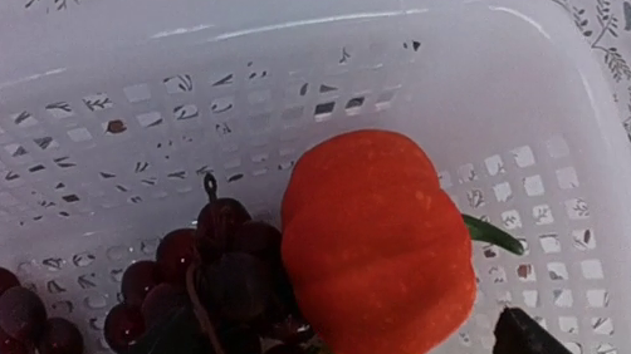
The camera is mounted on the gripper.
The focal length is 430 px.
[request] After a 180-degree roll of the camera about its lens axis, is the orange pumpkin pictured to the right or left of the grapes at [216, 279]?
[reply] left
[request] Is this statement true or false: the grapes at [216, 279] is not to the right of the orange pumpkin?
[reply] true
